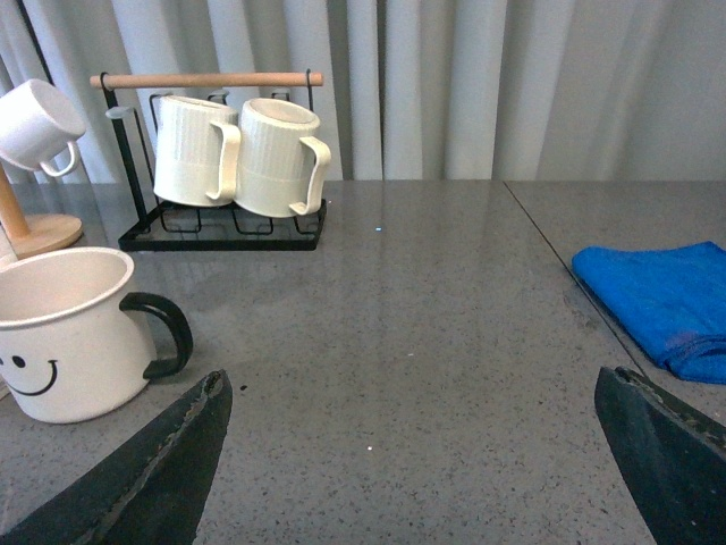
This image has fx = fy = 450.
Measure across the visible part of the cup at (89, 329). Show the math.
Actual span ≈ 11.9 cm
Endpoints: (70, 250), (109, 410)
Span in pixels = sqrt((109 - 70)^2 + (410 - 250)^2) = 165 px
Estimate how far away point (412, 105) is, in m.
0.668
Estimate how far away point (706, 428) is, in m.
0.074
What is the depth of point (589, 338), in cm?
36.5
